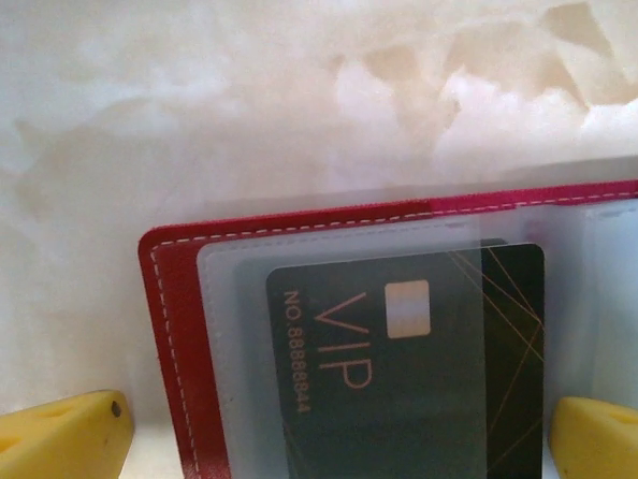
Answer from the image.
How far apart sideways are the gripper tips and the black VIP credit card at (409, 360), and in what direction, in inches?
0.5 inches right.

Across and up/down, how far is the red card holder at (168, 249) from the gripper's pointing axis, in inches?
1.4 inches left, then 1.4 inches up.

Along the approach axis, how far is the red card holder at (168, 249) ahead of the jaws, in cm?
0.8 centimeters.

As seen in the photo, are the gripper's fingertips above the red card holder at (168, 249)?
No.

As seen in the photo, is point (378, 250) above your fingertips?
Yes.

